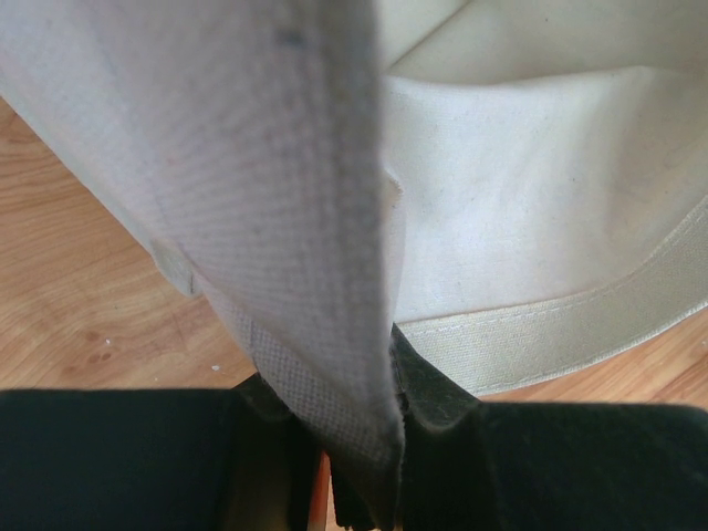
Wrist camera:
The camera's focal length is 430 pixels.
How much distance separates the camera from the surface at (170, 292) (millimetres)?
approx. 209 millimetres

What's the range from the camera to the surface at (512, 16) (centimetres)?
approx. 22.6 centimetres

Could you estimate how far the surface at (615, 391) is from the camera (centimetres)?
approx. 28.1 centimetres

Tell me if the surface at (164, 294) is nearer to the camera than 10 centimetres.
no

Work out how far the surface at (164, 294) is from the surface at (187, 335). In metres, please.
approx. 0.023 metres

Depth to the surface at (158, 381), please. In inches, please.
approx. 8.3 inches

